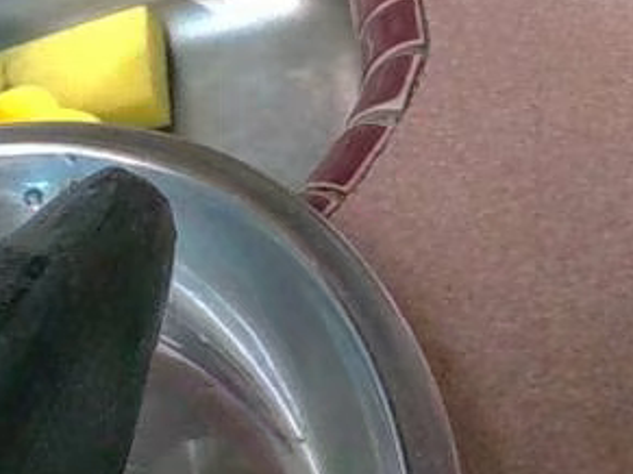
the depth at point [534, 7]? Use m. It's roughly 0.181 metres from the lens.
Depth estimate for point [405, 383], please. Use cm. It's 11.0 centimetres away.
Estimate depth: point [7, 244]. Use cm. It's roughly 8.2 centimetres from the lens.
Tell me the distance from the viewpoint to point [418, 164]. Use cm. 15.9 centimetres.
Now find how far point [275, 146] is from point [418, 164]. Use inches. Roughly 10.0 inches in a straight line.
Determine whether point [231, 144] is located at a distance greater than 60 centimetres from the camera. No.
